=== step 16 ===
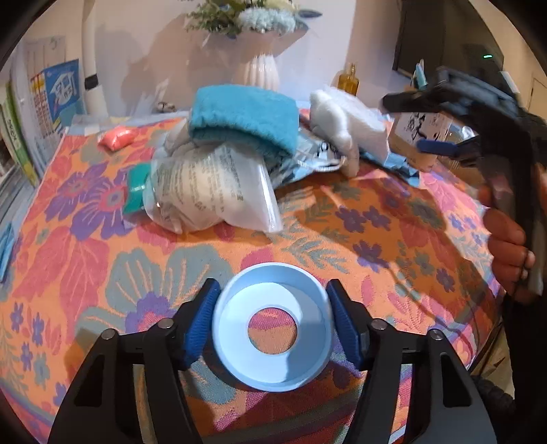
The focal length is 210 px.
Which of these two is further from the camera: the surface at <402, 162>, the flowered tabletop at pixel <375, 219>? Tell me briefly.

The surface at <402, 162> is deeper.

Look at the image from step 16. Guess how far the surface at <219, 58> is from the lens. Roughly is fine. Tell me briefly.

34 cm from the camera.

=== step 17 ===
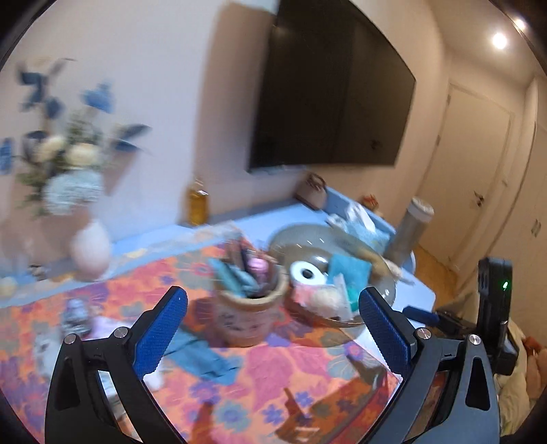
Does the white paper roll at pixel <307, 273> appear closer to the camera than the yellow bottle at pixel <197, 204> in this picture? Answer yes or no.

Yes.

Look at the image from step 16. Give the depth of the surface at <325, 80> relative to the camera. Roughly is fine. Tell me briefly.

It's 45 cm away.

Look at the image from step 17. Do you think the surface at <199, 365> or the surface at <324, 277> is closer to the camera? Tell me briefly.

The surface at <199, 365>.

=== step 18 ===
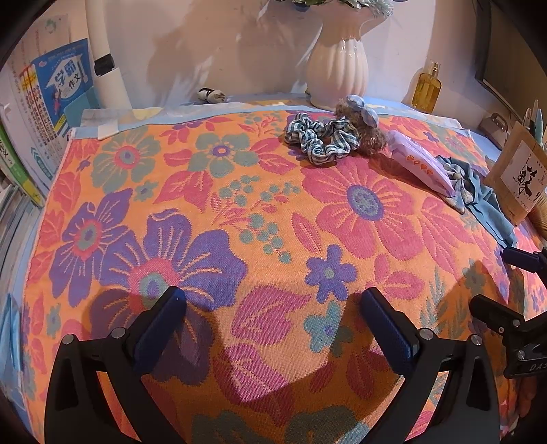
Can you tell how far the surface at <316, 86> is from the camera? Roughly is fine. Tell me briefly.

The depth is 24 cm.

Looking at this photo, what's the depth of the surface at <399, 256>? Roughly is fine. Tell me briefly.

About 12 cm from the camera.

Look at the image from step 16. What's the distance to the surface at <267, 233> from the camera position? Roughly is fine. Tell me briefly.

Roughly 16 cm.

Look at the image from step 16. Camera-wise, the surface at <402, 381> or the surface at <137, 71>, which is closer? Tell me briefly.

The nearer one is the surface at <402, 381>.

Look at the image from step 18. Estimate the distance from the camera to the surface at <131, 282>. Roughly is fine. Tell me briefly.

That's 11 cm.

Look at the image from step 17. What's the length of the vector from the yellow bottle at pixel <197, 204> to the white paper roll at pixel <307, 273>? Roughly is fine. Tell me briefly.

Looks like 30 cm.

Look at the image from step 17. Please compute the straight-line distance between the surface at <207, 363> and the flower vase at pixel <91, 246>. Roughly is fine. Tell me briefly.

27 cm

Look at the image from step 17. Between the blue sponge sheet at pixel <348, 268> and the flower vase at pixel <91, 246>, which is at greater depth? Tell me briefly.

The farther one is the blue sponge sheet.

